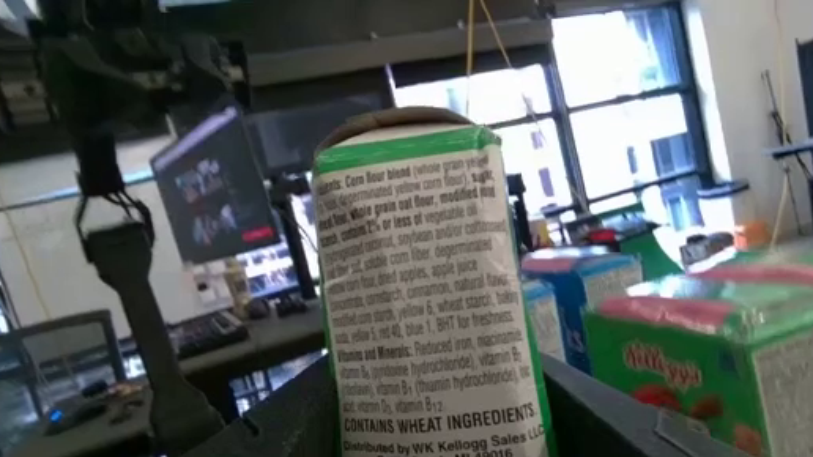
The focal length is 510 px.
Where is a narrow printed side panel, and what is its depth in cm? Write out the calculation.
Pixel: (429, 393)
Endpoints: (332, 351), (528, 333)
Apparent size = sqrt((528 - 332)^2 + (351 - 333)^2) = 197 px
Actual size: about 3.3 cm
Distance from the camera = focal length * actual size / apparent size = 510 * 3.3 / 197 = 8.5 cm
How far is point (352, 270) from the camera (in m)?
0.09
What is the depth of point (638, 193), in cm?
469.9
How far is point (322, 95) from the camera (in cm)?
358.6
